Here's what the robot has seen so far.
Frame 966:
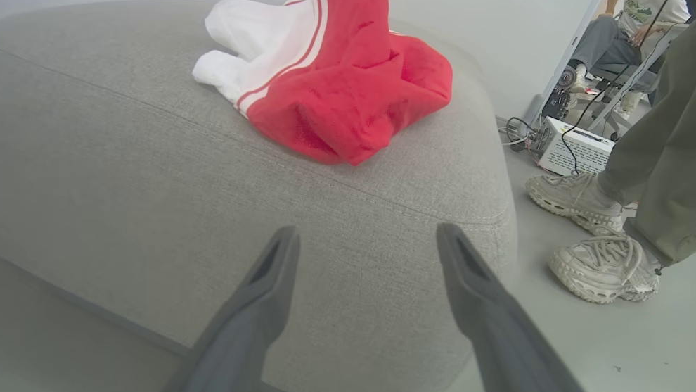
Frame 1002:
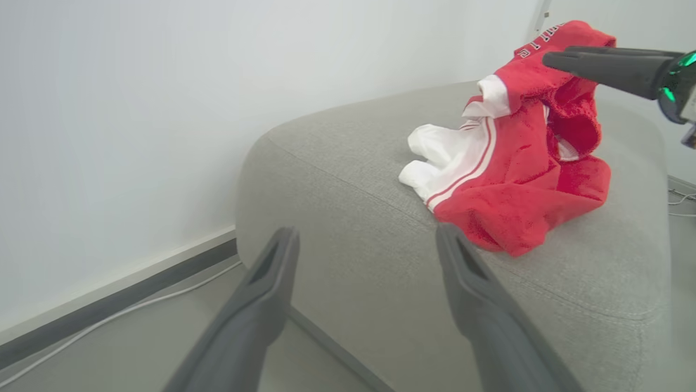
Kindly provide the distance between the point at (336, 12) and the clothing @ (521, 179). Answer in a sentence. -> My estimate is 53.1 cm.
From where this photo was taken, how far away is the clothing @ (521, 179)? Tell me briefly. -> About 32.3 cm.
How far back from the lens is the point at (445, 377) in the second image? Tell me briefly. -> Close to 34.4 cm.
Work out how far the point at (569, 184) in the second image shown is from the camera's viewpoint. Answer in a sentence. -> It's roughly 34.4 cm from the lens.
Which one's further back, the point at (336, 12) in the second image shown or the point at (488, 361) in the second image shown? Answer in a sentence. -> The more distant is the point at (336, 12) in the second image shown.
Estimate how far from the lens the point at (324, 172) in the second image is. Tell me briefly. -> Approximately 43.1 cm.
